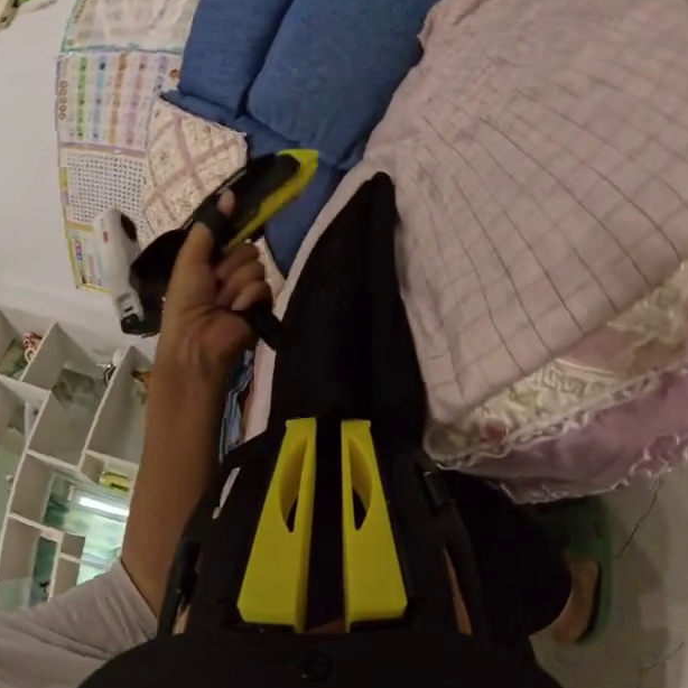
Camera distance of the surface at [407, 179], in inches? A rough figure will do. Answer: 14
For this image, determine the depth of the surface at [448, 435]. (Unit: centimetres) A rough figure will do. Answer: 22
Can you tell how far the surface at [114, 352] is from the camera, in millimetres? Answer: 1889
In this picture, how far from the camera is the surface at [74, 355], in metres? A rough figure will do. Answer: 2.03
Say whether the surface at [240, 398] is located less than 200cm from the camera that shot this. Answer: yes
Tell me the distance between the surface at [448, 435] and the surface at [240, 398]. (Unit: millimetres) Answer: 1057
